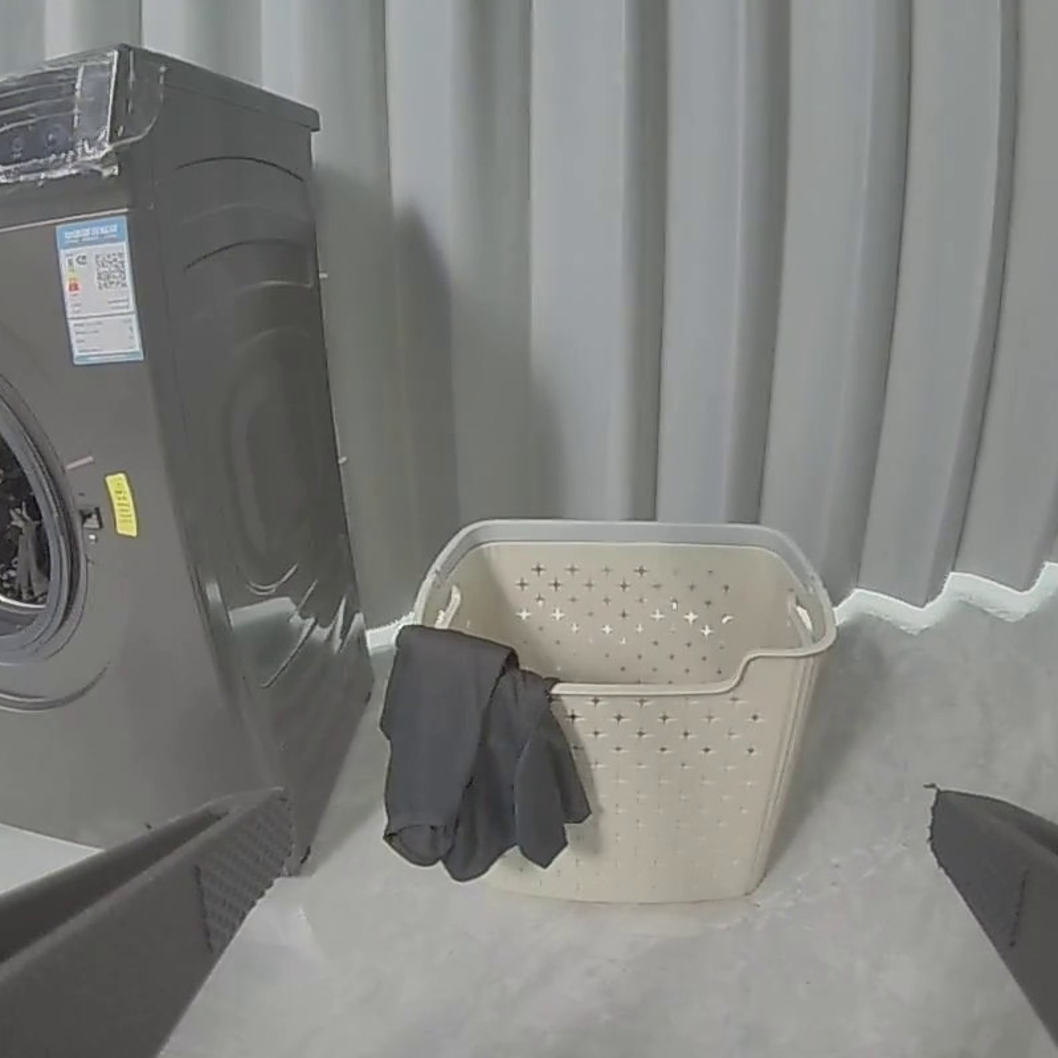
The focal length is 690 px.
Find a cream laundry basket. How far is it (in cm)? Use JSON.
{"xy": [678, 641], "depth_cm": 82.7}
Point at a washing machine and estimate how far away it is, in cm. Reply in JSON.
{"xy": [33, 457], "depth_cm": 50.0}
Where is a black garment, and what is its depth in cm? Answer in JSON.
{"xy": [483, 768], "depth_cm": 54.9}
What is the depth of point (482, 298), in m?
1.00
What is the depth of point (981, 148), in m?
0.95
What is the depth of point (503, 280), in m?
1.02
